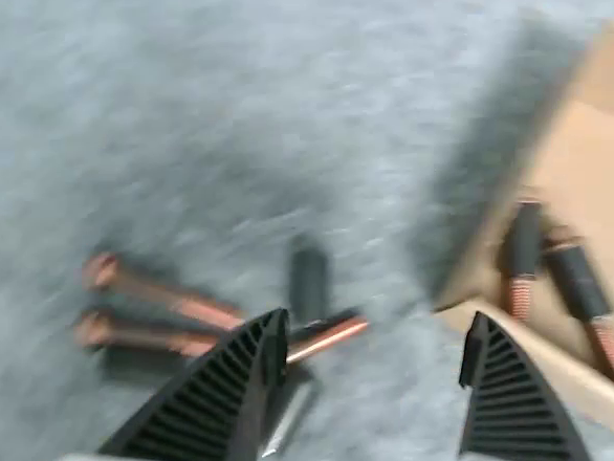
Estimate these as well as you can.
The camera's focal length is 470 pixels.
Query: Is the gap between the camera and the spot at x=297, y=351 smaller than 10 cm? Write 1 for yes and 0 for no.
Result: 0
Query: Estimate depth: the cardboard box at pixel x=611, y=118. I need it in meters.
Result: 0.235 m
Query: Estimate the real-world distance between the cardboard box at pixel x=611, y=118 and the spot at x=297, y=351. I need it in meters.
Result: 0.196 m
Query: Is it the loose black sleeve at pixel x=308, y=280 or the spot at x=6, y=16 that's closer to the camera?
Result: the loose black sleeve at pixel x=308, y=280
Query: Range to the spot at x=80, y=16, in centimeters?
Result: 25.1 cm
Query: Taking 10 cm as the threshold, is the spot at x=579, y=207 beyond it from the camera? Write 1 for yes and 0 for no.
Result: 1
